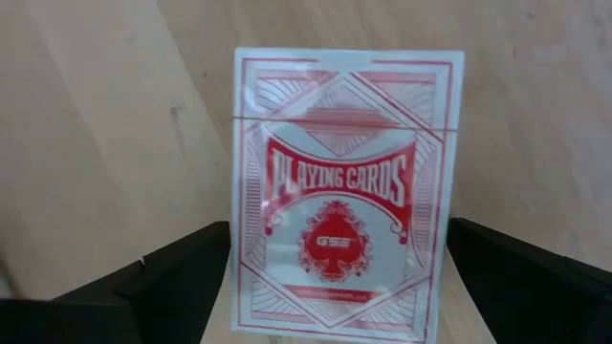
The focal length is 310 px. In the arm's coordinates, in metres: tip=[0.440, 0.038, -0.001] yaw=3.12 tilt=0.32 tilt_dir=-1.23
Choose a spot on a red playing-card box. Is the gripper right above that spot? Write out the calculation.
Red playing-card box: at (345, 191)
Going straight down, the gripper lands at: (337, 229)
Error right in the picture: about 0.004 m
Error up in the picture: about 0.015 m
Picture right, in the arm's axes = (cos(yaw), sin(yaw)) = (cos(3.12), sin(3.12)) = (-1.000, 0.022)
Picture up, in the arm's axes = (-sin(yaw), cos(yaw)) = (-0.022, -1.000)
Move = error right * picture right + error up * picture up = 0.004 * (-1.000, 0.022) + 0.015 * (-0.022, -1.000) = (-0.004, -0.015) m
Target = tip + move = (0.440, 0.038) + (-0.004, -0.015) = (0.436, 0.023) m
Length of the move = sqrt((-0.004)^2 + (-0.015)^2) = 0.016 m
Lined up (within 0.02 m)? 0.016 < 0.02, so yes
